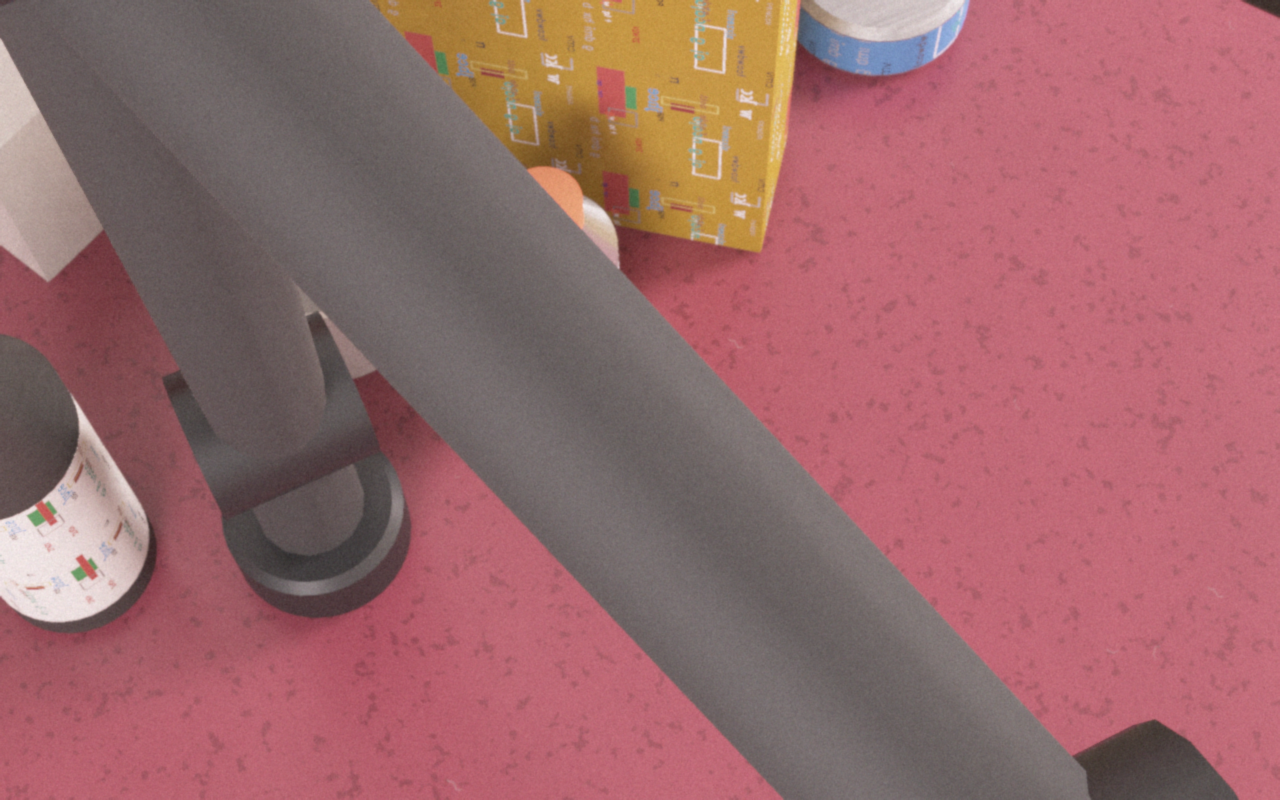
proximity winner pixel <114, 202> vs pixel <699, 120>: pixel <114, 202>
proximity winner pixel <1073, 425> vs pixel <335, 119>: pixel <335, 119>
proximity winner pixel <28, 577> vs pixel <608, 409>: pixel <608, 409>
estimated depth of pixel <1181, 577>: 32.2 inches
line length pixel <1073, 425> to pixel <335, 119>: 22.6 inches
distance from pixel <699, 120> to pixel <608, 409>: 19.0 inches
